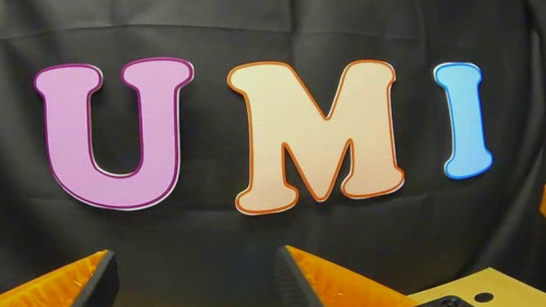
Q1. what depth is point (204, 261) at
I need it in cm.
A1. 54.4 cm.

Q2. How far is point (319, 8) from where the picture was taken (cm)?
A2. 56.3 cm.

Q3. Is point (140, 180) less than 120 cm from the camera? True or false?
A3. True.

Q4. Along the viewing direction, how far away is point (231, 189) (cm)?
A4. 53.6 cm.

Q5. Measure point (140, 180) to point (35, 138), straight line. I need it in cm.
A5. 23.1 cm.

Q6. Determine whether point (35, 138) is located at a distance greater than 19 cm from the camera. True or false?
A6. True.

